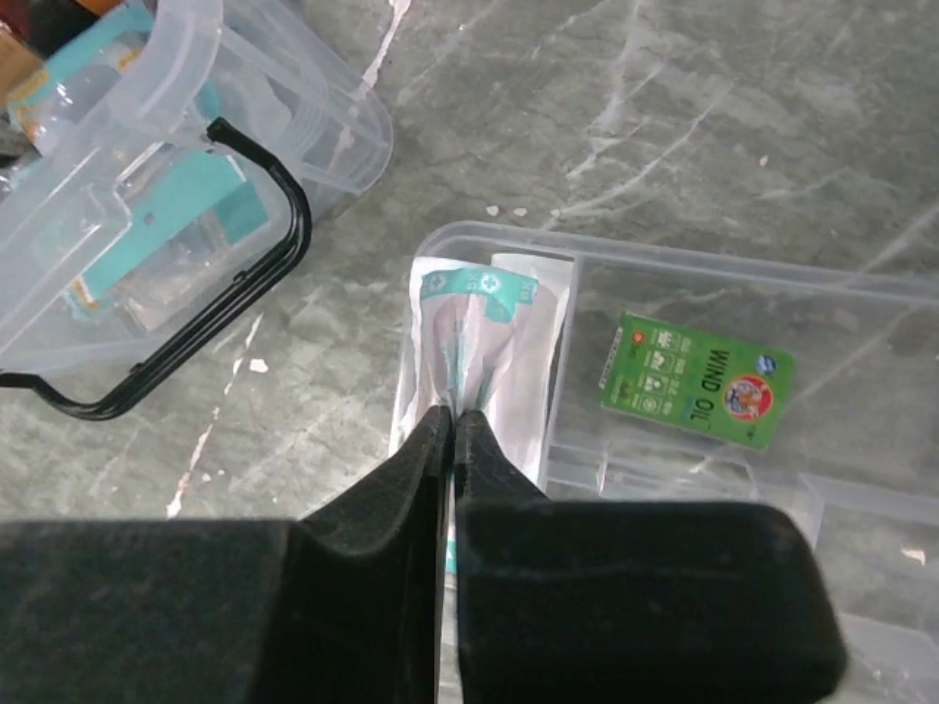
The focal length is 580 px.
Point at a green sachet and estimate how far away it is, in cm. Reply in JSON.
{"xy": [693, 380], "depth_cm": 19.0}
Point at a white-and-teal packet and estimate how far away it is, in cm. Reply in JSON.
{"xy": [477, 307], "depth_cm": 16.5}
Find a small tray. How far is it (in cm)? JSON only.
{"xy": [660, 267], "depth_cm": 21.0}
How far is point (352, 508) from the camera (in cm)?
8.1
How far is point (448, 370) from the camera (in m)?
0.169
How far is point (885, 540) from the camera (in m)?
0.204
